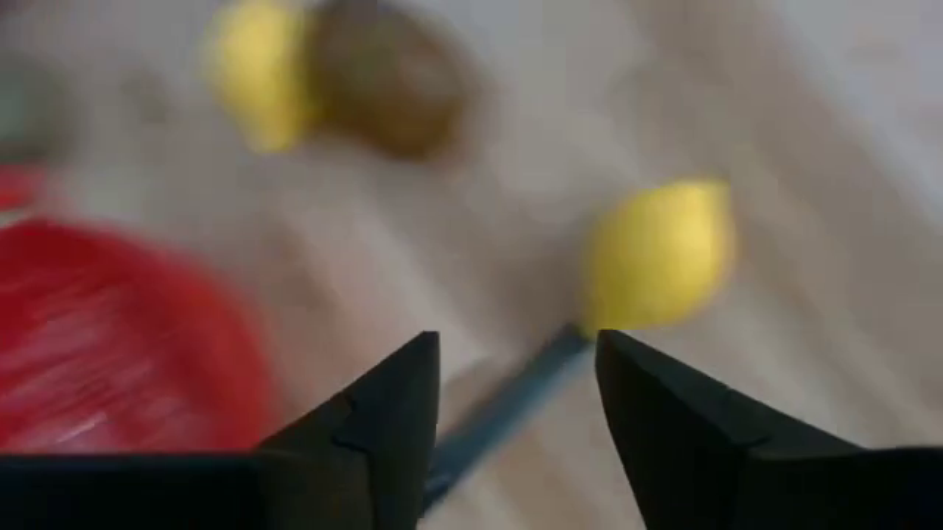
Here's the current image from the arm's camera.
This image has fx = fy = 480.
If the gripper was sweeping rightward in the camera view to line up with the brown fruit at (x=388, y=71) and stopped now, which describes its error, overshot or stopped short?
overshot

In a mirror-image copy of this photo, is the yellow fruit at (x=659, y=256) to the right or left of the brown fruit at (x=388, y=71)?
left

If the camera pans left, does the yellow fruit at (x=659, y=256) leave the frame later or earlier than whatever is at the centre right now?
earlier

